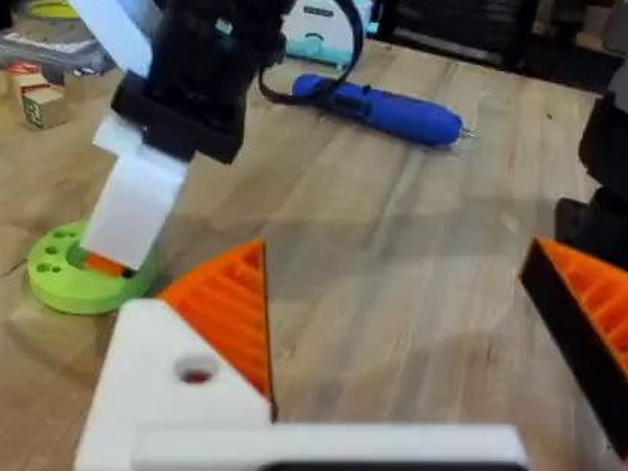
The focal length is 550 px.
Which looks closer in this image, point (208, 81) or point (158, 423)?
point (158, 423)

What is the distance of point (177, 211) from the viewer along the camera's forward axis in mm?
476

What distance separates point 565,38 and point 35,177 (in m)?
1.866

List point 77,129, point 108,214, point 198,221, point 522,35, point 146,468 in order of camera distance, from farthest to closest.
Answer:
1. point 522,35
2. point 77,129
3. point 198,221
4. point 108,214
5. point 146,468

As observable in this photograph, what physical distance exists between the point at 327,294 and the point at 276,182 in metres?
0.158

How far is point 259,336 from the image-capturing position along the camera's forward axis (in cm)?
15.6

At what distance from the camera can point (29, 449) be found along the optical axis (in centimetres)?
28.4

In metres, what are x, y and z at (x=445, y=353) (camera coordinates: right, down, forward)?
(0.091, 0.082, 0.393)

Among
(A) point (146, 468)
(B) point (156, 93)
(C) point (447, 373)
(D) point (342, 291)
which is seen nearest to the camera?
(A) point (146, 468)

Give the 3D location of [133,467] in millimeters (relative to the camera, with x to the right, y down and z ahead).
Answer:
(-37, 47, 110)

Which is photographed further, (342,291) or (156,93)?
(342,291)

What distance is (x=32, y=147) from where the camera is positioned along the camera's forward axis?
51.9 centimetres

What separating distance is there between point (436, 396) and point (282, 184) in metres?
0.257

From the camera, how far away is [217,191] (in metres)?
0.509

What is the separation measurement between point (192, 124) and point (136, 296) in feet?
0.546

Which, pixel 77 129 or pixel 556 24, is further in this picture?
pixel 556 24

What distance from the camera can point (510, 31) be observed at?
6.263 feet

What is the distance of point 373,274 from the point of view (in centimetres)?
44.9

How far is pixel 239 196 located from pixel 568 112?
0.535 m

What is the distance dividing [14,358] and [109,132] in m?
0.160

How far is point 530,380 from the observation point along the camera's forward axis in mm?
386

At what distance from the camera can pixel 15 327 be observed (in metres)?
0.345

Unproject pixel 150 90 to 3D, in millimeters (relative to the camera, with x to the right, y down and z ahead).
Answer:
(-81, -72, 268)
